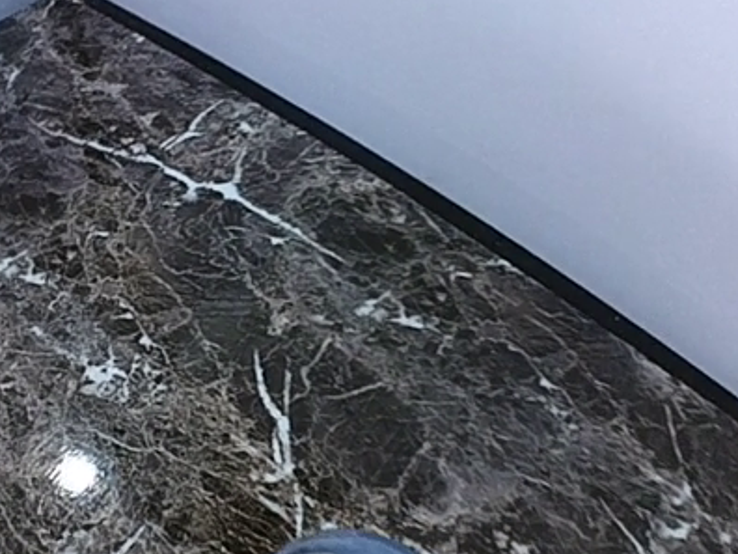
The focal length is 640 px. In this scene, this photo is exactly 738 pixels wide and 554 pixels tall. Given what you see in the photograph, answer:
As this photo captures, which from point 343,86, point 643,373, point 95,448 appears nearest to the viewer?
point 95,448

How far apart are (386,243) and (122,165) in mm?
206

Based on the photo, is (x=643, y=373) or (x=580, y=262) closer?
(x=643, y=373)

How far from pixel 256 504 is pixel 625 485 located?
221mm

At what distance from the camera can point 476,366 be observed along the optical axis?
0.392 metres

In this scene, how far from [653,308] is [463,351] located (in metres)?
0.145

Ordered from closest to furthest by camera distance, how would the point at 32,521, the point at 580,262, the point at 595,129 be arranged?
the point at 32,521, the point at 595,129, the point at 580,262

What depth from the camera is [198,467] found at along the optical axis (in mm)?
332

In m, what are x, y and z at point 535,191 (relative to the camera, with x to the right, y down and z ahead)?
(0.115, -0.060, 0.430)

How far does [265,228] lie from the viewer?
0.432 metres

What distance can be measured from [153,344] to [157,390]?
0.031 m

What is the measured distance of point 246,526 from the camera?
1.041ft

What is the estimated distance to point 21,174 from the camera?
1.419 feet

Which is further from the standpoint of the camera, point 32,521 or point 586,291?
point 586,291

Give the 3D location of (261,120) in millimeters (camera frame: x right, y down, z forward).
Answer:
(-85, -124, 492)

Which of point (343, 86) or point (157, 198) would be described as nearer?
point (157, 198)

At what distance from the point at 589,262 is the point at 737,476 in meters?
0.184

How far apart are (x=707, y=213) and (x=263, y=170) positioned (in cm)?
30.6

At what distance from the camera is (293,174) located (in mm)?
463

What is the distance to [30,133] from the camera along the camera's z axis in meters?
0.457

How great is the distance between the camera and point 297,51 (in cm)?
49.0

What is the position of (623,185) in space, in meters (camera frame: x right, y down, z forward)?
(0.161, -0.059, 0.381)

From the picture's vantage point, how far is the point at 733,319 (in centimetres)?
38.1
